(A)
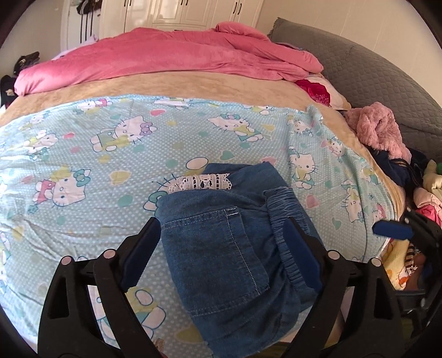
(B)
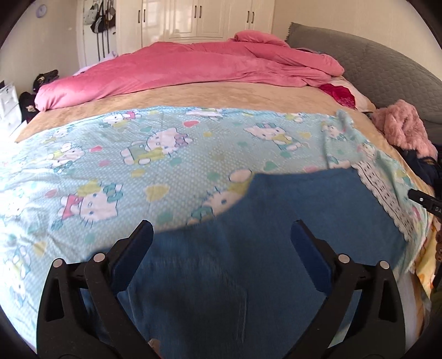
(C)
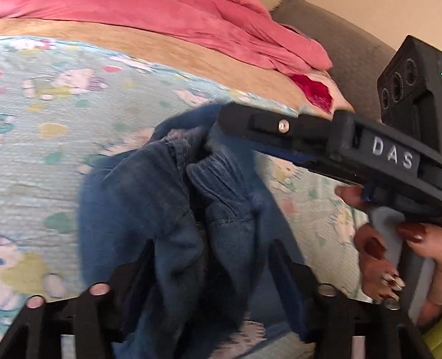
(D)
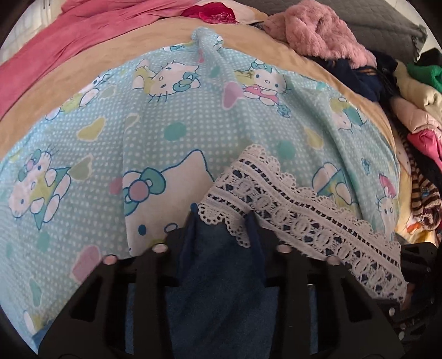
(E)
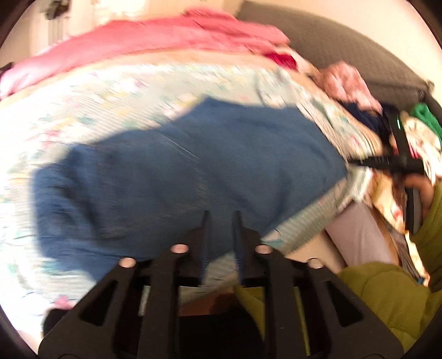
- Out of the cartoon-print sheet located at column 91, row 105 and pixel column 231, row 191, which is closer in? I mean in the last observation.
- pixel column 231, row 191
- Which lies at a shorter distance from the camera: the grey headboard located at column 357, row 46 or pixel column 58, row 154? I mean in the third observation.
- pixel column 58, row 154
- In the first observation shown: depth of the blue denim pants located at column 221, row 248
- approximately 15.1 cm
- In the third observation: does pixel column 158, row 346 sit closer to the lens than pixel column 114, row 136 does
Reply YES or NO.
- YES
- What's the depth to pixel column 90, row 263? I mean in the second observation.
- approximately 5.4 cm
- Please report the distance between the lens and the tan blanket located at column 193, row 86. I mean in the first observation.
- approximately 49.1 cm
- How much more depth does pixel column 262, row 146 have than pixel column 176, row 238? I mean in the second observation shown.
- approximately 15.5 cm
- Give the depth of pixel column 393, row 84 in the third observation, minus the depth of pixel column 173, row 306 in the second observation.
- 2.1 cm
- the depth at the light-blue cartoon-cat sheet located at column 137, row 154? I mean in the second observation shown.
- approximately 27.6 cm
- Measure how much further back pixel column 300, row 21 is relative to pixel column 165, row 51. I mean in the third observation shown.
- approximately 95.9 cm
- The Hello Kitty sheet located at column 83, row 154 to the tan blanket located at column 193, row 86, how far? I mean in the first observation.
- approximately 39.8 cm
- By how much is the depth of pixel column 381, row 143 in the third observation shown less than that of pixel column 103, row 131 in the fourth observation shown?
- 6.6 cm
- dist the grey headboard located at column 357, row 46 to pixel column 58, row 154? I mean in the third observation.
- approximately 165.9 cm
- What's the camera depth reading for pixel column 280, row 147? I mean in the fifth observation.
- approximately 23.2 cm
